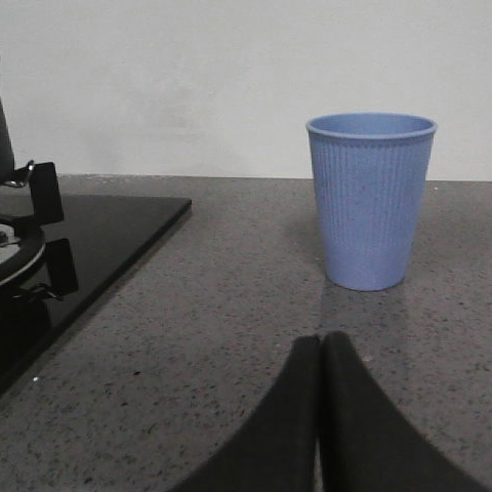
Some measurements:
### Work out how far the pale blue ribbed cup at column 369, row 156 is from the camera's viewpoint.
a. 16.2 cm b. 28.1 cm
b

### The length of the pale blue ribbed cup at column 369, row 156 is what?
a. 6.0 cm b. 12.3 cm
b

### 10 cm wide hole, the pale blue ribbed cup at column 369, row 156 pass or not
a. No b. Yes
b

